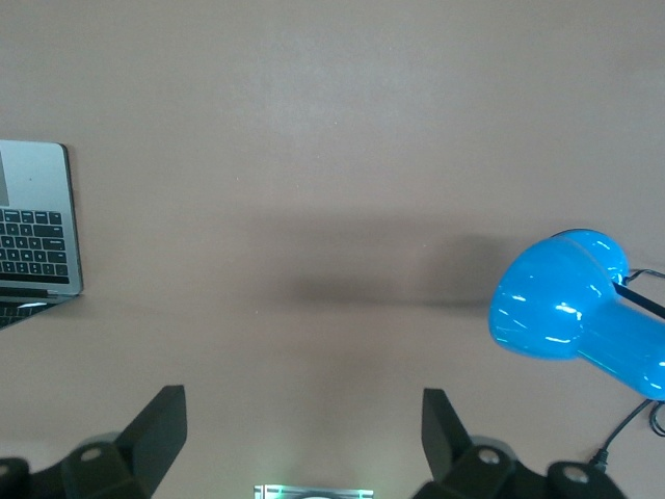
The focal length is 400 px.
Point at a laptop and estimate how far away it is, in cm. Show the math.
Position in the image: (40, 264)
Edges: (41, 142), (41, 311)
Size in pixels = 311 - 142 = 169 px
Actual size ≈ 23.3 cm
Depth = focal length * actual size / size in pixels = 400 * 23.3 / 169 = 55.1 cm
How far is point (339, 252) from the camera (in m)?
0.55
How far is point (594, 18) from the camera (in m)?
0.47
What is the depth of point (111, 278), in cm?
57.1
